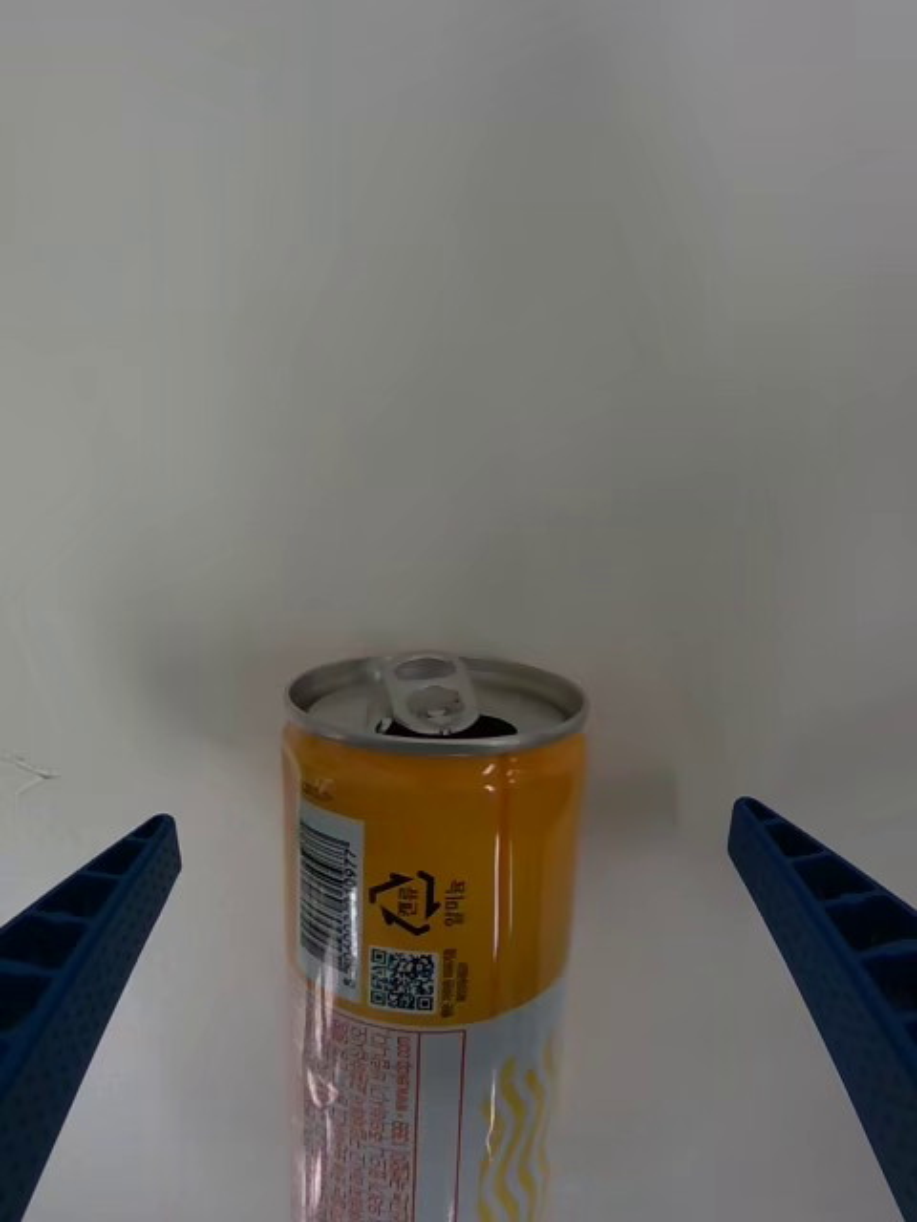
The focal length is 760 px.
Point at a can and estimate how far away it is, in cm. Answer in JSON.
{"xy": [430, 846], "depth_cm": 10.8}
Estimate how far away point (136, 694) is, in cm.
17.4
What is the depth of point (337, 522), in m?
0.16
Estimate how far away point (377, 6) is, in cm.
13.8
